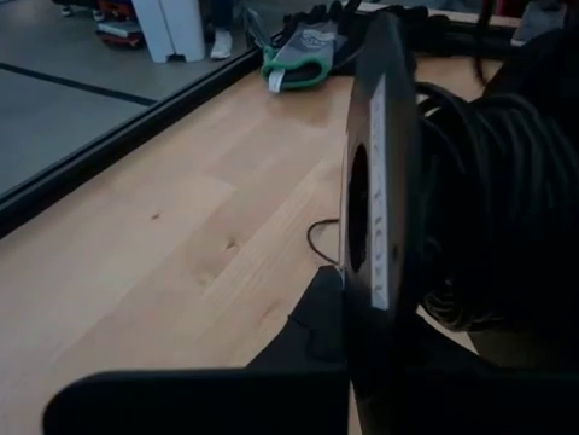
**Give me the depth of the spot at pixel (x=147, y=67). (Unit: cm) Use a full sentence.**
The distance between the lens and the spot at pixel (x=147, y=67) is 268.7 centimetres.

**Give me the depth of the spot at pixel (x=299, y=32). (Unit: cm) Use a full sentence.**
The distance between the lens and the spot at pixel (x=299, y=32) is 50.5 centimetres.

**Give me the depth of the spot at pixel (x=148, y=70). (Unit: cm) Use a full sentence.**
The distance between the lens and the spot at pixel (x=148, y=70) is 263.2 centimetres.

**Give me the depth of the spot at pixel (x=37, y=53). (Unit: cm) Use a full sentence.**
The distance between the lens and the spot at pixel (x=37, y=53) is 301.7 centimetres.

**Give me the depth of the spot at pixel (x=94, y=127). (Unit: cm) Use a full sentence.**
The distance between the lens and the spot at pixel (x=94, y=127) is 209.8 centimetres.

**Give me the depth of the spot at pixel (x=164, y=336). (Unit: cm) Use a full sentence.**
The distance between the lens and the spot at pixel (x=164, y=336) is 22.8 centimetres.

